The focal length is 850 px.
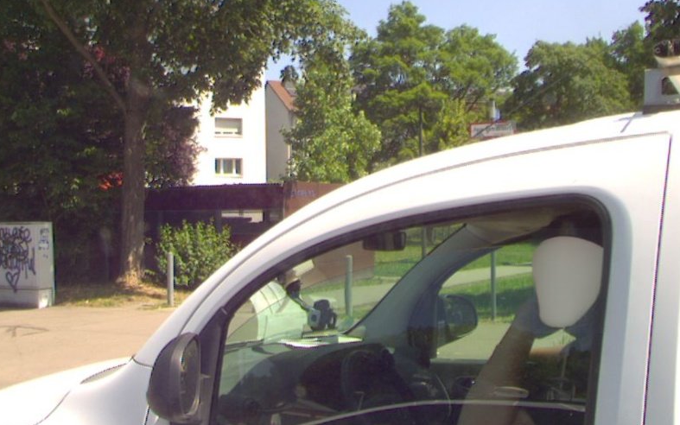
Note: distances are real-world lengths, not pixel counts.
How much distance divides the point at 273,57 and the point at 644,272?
1628 centimetres

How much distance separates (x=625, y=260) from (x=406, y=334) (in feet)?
5.94

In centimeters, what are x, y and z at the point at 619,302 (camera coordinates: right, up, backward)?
(57, -18, -185)

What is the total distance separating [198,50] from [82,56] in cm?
219

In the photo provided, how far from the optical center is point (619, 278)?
5.75ft

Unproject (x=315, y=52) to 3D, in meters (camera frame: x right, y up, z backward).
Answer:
(-0.58, 3.40, -18.86)

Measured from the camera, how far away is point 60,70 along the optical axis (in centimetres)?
1504

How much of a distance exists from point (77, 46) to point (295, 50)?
18.8ft

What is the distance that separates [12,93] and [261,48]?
15.5 ft

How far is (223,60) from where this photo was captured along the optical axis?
14.8 meters

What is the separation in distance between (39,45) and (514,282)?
14765mm

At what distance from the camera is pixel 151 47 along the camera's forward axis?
15.6 meters

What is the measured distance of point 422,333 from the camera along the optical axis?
3393mm

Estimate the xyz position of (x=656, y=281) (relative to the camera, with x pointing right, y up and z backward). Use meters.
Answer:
(0.56, -0.12, -1.61)

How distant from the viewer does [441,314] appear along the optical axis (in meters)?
3.44

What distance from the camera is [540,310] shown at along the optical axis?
6.40ft

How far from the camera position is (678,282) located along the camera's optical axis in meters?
1.60

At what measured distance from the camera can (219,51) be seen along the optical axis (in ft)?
52.2
